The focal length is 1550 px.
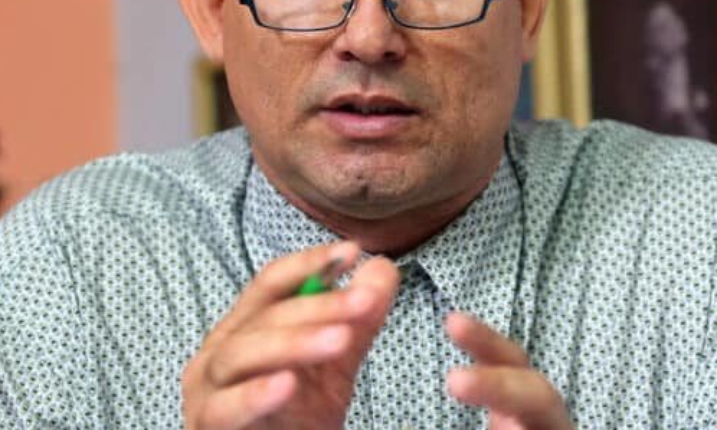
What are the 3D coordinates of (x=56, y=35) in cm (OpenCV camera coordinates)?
(-62, -37, 319)

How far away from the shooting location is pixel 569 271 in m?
1.45

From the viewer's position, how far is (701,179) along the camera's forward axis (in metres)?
1.48

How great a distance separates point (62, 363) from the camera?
4.52 ft

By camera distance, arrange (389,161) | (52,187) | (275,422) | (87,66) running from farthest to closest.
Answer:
(87,66), (52,187), (389,161), (275,422)

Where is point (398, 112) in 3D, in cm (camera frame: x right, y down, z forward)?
(3, -9, 131)

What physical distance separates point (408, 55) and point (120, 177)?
40 cm

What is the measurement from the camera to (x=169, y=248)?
4.84ft

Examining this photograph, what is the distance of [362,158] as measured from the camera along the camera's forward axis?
1.31 meters

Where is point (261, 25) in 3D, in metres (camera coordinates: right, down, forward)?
(-0.08, -0.17, 1.35)

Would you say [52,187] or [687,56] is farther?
[687,56]

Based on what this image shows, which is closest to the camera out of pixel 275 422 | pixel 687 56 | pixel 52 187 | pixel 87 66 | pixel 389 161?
pixel 275 422

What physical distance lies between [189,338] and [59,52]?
1887 mm

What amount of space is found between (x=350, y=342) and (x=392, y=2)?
509 millimetres

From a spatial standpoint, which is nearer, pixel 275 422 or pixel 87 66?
pixel 275 422

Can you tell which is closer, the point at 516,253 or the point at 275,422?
the point at 275,422

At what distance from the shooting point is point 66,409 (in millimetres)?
1358

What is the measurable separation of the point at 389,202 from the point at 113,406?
31 centimetres

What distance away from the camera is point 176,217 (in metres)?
1.51

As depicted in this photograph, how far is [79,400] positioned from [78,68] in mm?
1950

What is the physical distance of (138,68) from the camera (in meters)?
3.21

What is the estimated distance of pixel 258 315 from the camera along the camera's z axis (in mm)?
922

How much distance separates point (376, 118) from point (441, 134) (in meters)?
0.06
